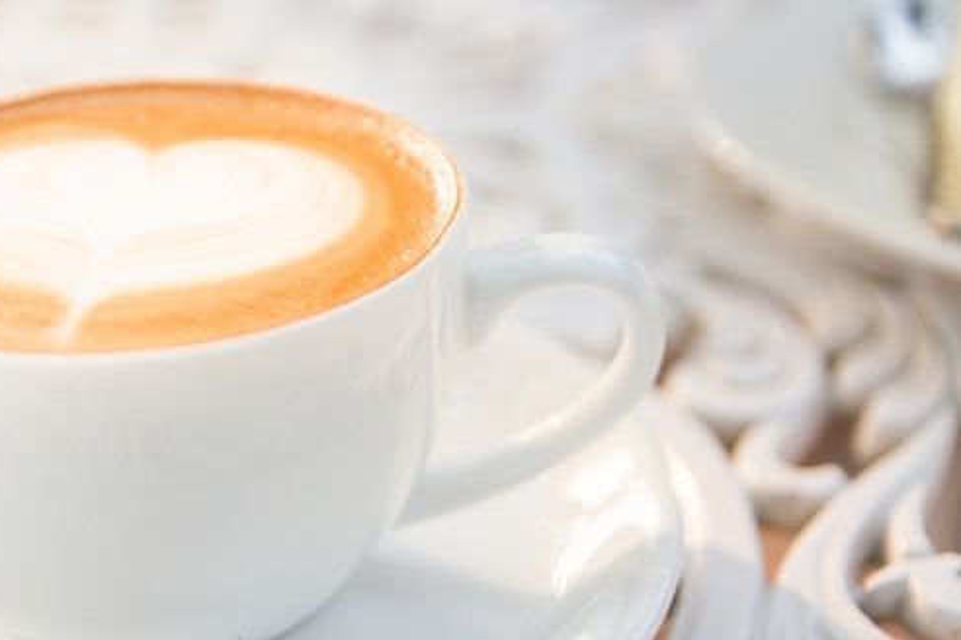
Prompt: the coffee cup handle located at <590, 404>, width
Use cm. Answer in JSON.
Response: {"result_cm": 2.9}

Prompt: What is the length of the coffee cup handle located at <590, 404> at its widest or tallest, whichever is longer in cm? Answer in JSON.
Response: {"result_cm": 4.8}

